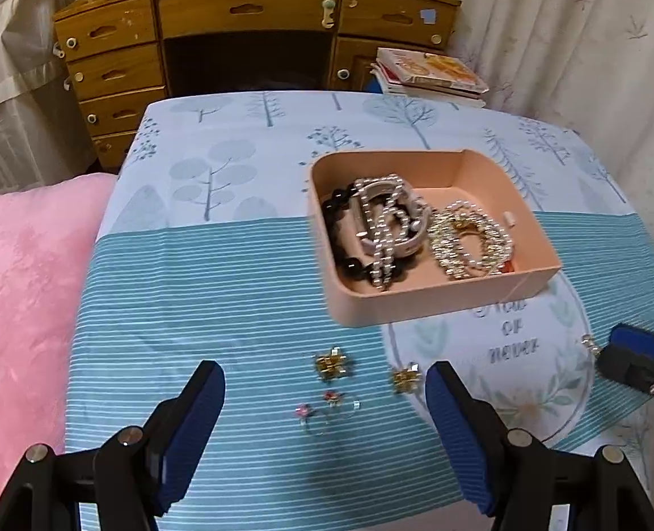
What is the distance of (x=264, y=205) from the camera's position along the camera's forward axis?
0.286 metres

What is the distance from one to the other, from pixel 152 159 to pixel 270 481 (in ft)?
1.002

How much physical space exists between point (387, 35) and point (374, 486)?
1046 millimetres

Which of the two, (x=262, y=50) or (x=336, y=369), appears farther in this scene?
(x=262, y=50)

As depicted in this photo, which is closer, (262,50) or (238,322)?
(238,322)

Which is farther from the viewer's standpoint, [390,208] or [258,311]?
[390,208]

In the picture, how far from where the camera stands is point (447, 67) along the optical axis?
0.754 metres

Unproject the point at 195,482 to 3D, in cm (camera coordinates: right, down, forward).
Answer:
(-7.8, 12.8, 16.6)

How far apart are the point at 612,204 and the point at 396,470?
0.459 m

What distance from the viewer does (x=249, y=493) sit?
16.7cm

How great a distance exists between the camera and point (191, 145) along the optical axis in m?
0.324

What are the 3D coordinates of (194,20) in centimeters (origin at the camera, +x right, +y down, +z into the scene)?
(-35.7, -67.7, 73.1)

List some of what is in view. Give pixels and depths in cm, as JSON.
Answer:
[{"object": "earrings", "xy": [333, 365], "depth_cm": 20.5}, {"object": "tray", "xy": [437, 302], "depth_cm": 22.7}]

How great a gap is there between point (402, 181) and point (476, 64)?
0.825 meters

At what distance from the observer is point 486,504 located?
0.059m

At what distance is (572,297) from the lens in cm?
26.9

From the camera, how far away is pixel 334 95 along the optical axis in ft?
1.307

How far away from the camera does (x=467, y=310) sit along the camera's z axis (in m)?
0.250
